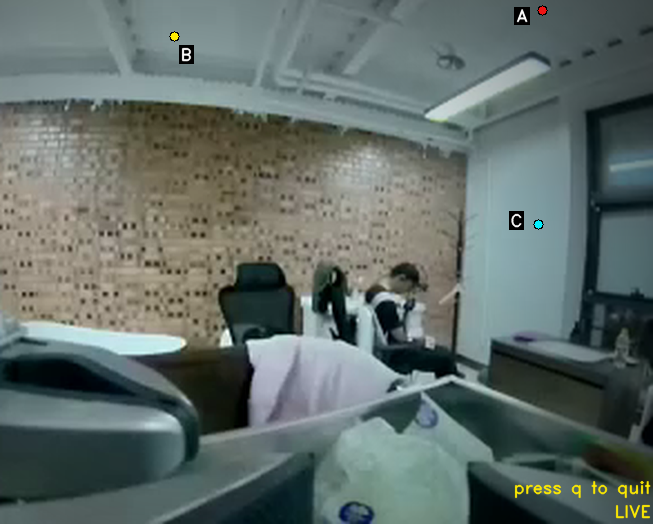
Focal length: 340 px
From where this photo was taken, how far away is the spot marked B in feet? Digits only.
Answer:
8.2
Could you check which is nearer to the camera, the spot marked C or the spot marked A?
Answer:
spot marked A
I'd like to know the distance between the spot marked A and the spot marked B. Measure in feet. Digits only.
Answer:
9.1
